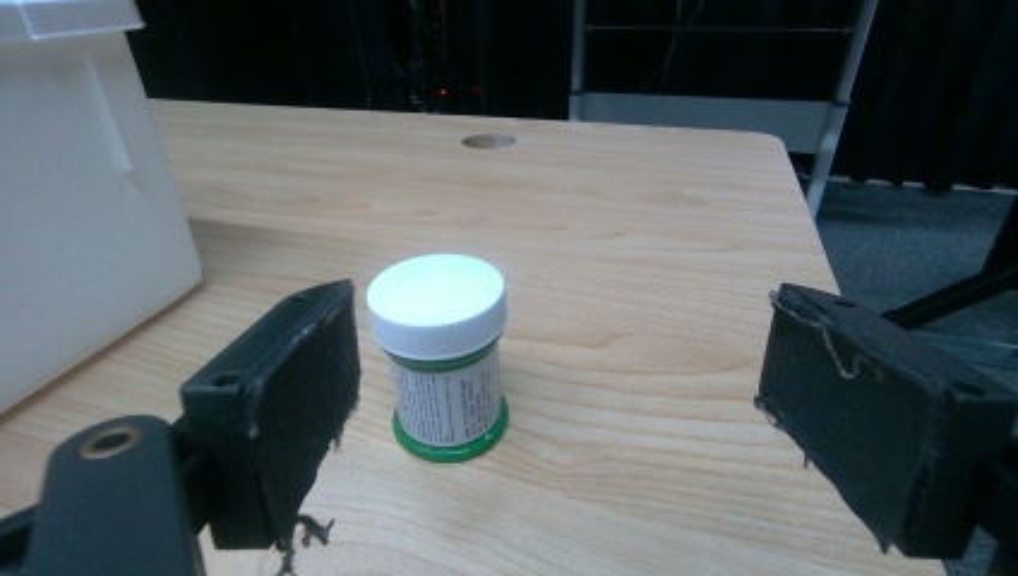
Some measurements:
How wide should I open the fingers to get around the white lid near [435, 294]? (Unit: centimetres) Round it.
4 centimetres

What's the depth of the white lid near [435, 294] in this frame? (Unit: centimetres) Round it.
15 centimetres

